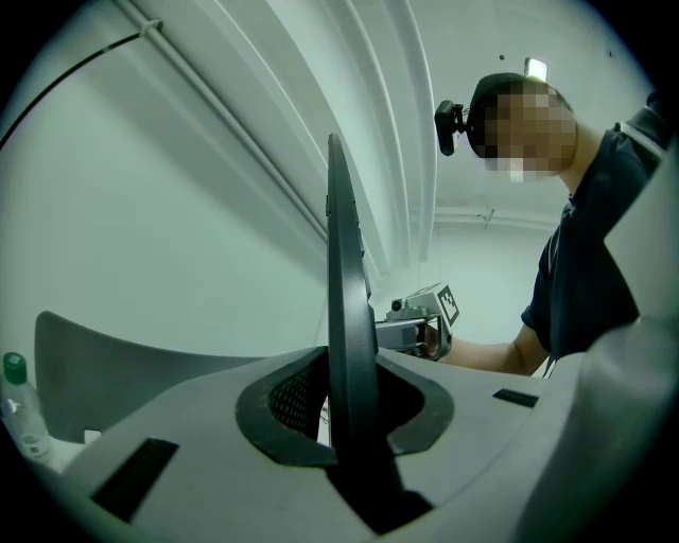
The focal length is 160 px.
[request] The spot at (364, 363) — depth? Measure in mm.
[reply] 78mm from the camera.
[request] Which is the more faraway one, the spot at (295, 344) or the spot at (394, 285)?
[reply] It would be the spot at (394, 285).
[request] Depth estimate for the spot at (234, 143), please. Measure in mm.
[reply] Depth: 494mm.
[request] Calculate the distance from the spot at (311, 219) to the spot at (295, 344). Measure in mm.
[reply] It's about 794mm.
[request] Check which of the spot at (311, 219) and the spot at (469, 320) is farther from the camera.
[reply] The spot at (469, 320) is deeper.
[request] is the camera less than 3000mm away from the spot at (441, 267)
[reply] yes
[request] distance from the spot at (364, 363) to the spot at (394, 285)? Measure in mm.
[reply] approx 2088mm
